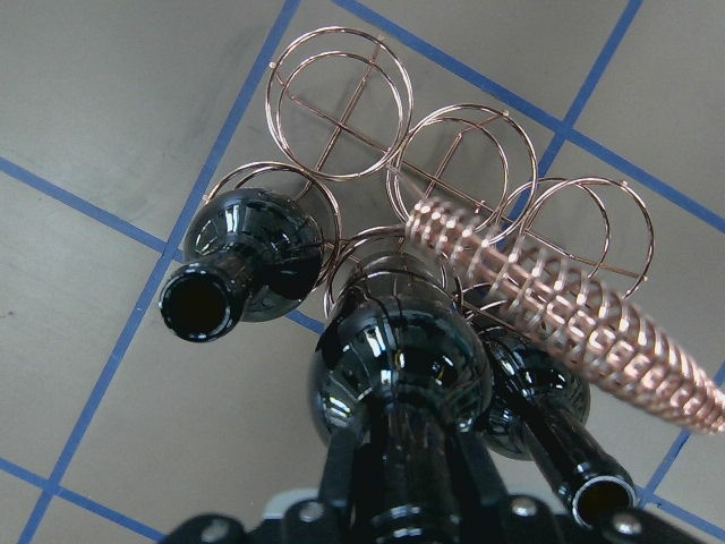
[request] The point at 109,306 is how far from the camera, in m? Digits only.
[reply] 0.437
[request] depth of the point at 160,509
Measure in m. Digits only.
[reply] 0.465
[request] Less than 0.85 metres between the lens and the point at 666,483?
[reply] yes
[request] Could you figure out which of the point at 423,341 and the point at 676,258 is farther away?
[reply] point at 676,258
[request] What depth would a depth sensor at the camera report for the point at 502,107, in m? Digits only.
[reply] 0.420
